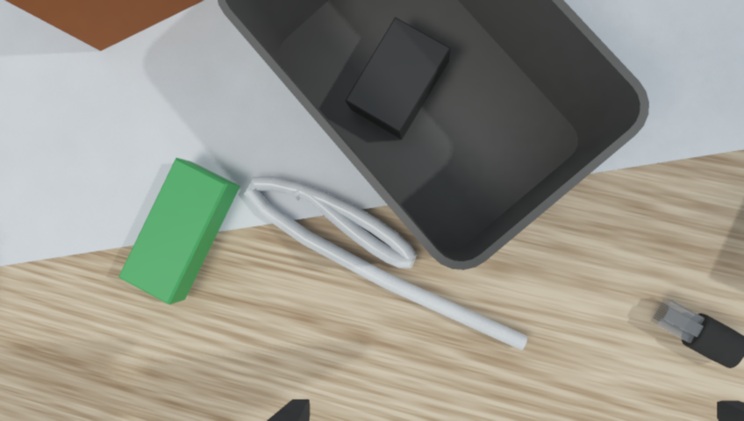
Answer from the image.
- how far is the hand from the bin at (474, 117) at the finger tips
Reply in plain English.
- It measures 5.5 inches.
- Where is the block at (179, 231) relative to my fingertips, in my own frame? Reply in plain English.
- About 4.6 inches left, 1.2 inches up and 4.2 inches forward.
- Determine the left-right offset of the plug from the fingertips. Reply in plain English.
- About 3.8 inches right, I think.
